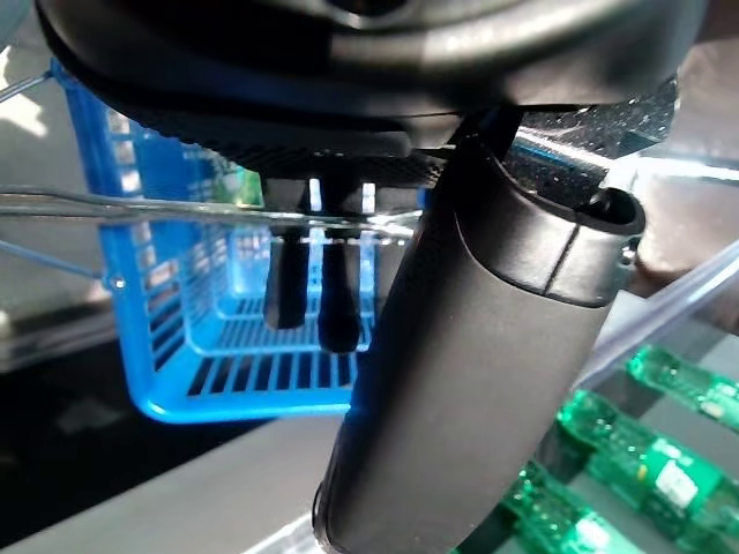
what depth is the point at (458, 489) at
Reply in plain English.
The camera sees the point at (458, 489) at a depth of 5.7 cm.
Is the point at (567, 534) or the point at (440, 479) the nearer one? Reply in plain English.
Between the point at (567, 534) and the point at (440, 479), the one closer to the camera is the point at (440, 479).
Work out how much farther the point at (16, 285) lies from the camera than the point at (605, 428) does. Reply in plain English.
Subtracting the depth of the point at (605, 428) from that of the point at (16, 285) gives 8.2 cm.
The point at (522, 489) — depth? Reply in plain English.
The z-distance from the camera to the point at (522, 489) is 35.3 cm.
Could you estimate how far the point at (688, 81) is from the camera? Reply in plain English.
The distance between the lens and the point at (688, 81) is 87.4 cm.
